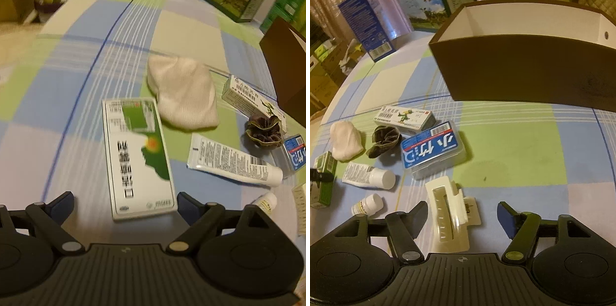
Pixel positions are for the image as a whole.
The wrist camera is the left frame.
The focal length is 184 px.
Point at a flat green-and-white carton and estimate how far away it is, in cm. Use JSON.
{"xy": [139, 159], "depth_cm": 16.6}
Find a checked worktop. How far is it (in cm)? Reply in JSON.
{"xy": [32, 117], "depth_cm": 19.7}
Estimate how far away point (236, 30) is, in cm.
34.2
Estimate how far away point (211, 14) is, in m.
0.351
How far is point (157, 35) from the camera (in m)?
0.276
